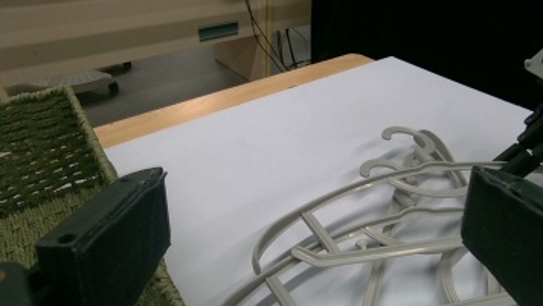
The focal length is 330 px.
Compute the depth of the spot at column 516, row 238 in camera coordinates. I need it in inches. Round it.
3
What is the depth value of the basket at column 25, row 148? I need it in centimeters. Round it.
32
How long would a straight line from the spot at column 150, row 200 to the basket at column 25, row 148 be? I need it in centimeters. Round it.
32
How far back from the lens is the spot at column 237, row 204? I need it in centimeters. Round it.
36
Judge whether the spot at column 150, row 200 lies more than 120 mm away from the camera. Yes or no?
no
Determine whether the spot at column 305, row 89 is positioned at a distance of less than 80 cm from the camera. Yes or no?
yes
